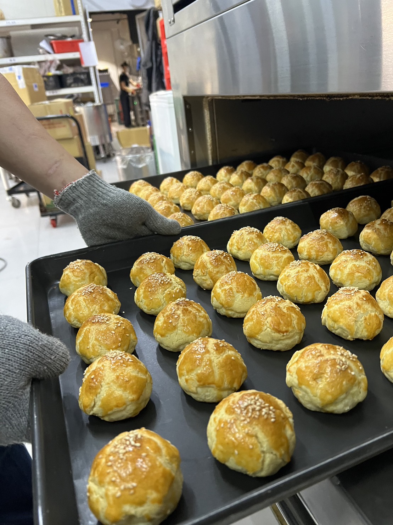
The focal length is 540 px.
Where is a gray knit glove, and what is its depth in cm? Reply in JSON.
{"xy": [110, 212], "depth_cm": 71.7}
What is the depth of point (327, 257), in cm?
70.9
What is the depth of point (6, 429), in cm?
58.2
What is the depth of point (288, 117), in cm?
93.0
